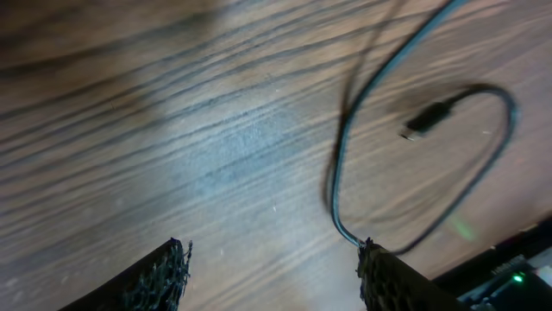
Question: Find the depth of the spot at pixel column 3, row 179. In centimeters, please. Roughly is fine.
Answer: Roughly 10 centimeters

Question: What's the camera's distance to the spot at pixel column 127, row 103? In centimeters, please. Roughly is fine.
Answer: Roughly 10 centimeters

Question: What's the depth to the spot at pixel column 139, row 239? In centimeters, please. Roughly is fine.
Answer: Roughly 14 centimeters

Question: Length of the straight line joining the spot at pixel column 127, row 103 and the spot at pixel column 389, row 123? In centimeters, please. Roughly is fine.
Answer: Roughly 13 centimeters

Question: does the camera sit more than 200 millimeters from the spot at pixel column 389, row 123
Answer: Nope

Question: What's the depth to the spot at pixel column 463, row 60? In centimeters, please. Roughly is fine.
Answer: Roughly 14 centimeters

